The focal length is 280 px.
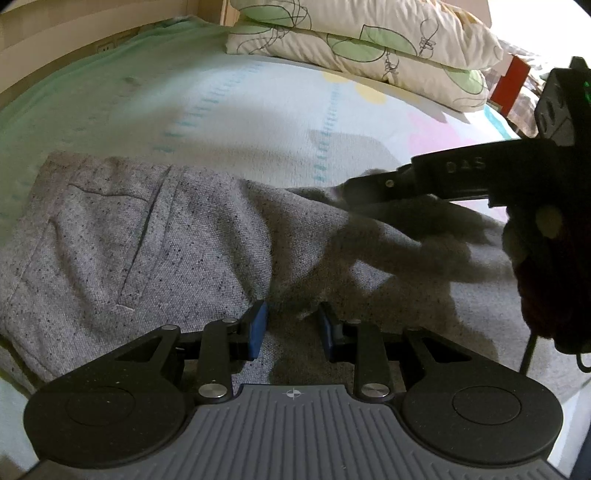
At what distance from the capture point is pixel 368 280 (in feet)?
0.52

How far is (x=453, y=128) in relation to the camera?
0.47m

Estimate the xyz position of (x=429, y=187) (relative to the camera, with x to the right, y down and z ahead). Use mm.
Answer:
(82, -36, 151)

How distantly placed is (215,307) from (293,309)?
41mm

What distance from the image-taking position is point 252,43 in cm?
47.1

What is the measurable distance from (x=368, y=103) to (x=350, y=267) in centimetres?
37.3

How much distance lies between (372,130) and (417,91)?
0.33 meters

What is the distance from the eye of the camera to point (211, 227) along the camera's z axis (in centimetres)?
15.1

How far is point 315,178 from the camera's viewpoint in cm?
24.5

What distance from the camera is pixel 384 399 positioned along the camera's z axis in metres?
0.06

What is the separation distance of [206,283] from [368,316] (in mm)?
90

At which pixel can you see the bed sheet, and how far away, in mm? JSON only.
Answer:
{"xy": [236, 111], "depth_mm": 301}

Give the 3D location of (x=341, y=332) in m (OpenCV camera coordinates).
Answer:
(0.019, 0.033, 0.104)

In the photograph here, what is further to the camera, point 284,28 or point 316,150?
point 284,28

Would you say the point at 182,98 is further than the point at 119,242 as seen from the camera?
Yes

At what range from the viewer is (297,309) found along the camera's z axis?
0.476 feet

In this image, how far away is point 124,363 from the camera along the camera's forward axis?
2.55 inches

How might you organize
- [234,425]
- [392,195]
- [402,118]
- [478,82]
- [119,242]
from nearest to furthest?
[234,425]
[119,242]
[392,195]
[402,118]
[478,82]
